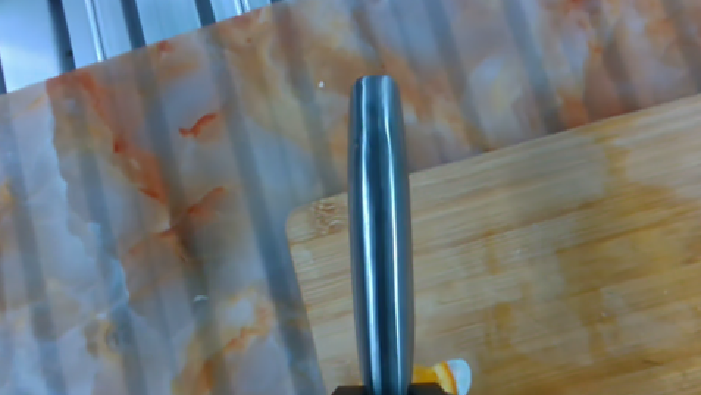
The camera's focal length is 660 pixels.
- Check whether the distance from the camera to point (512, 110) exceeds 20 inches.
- No
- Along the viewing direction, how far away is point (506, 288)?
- Approximately 12.3 inches.
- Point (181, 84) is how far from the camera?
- It's 14.7 inches away.
